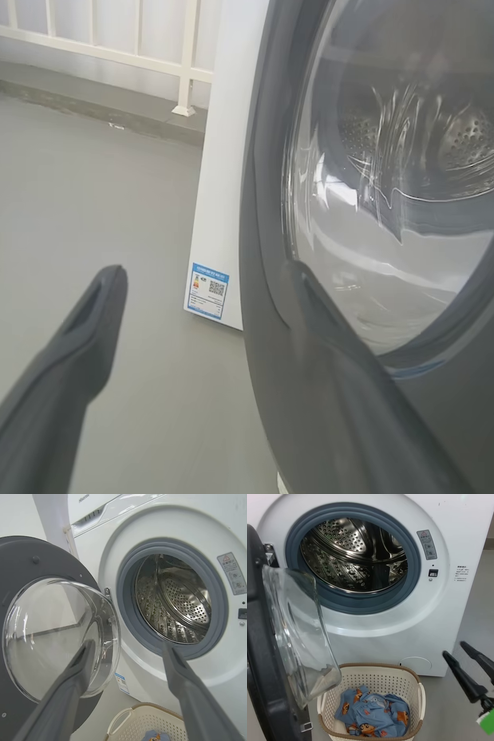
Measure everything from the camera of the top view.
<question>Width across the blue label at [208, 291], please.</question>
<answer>6.5cm</answer>
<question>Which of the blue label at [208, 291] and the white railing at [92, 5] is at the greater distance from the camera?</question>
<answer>the white railing</answer>
